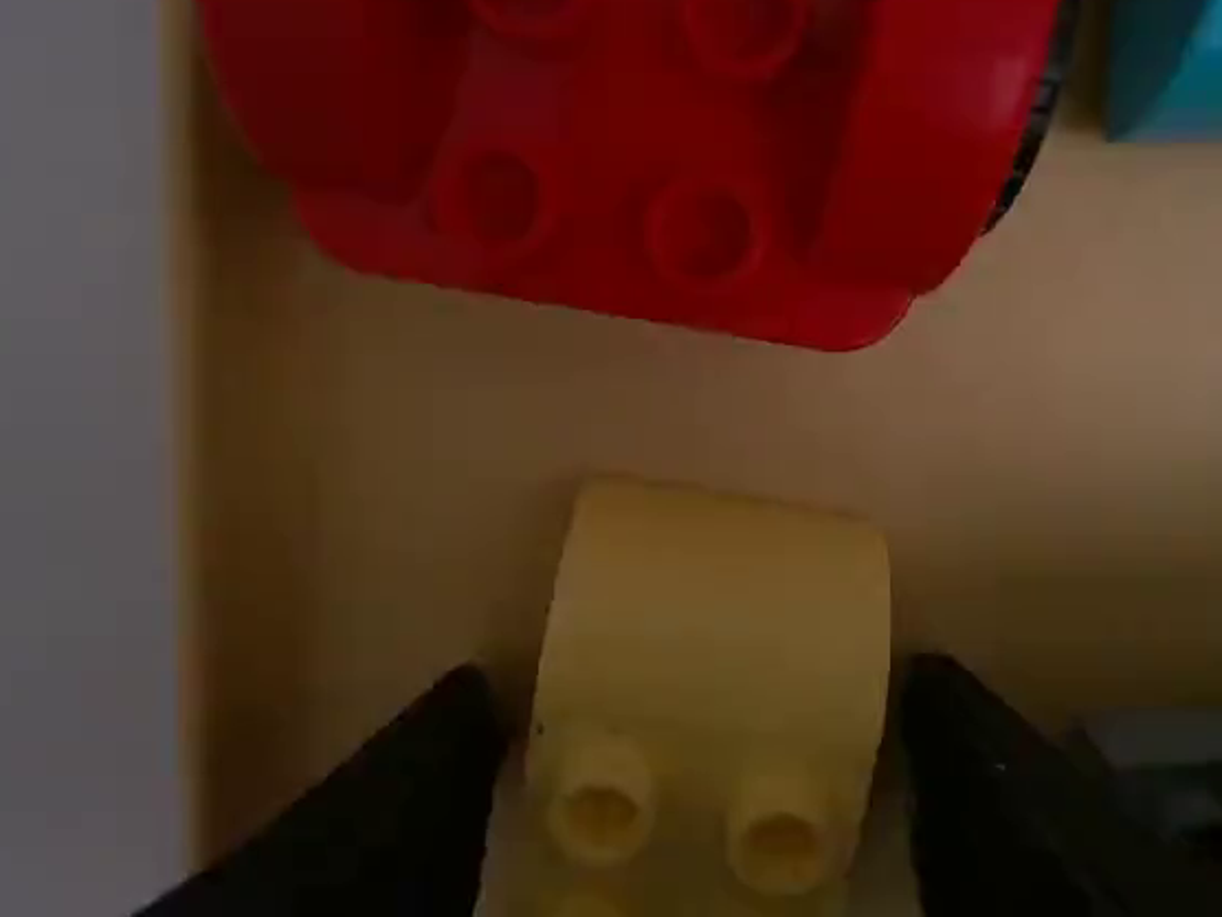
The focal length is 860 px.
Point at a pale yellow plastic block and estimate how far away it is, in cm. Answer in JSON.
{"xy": [713, 621], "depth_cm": 7.9}
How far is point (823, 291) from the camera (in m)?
0.068
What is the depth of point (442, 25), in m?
0.062
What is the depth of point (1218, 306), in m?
0.087
